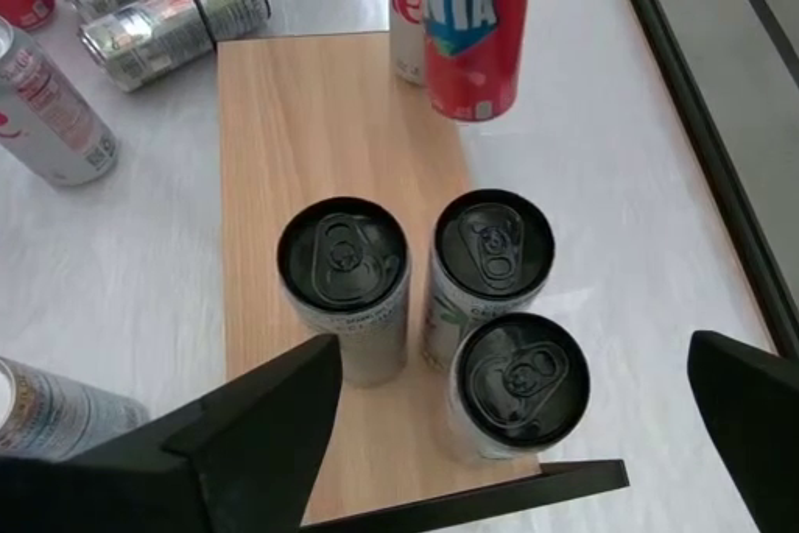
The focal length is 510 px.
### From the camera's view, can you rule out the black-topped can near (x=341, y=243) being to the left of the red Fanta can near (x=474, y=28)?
no

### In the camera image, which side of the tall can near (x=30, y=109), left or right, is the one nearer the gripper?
right

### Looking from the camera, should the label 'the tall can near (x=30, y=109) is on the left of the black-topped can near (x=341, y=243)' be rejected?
no

